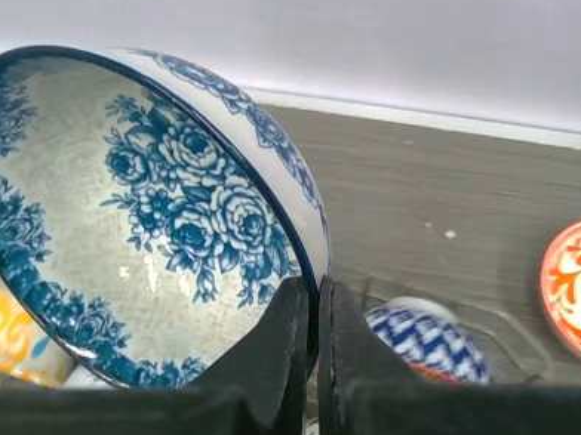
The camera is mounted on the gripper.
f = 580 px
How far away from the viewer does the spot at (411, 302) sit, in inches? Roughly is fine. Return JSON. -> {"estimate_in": 14}
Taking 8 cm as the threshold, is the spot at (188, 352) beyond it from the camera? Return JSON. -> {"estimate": true}
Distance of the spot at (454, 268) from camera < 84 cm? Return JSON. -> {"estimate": true}
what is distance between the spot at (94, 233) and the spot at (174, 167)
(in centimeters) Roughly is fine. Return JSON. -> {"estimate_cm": 4}
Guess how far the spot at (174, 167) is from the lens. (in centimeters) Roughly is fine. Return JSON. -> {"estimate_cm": 19}
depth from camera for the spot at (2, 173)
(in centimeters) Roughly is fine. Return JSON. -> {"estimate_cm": 18}
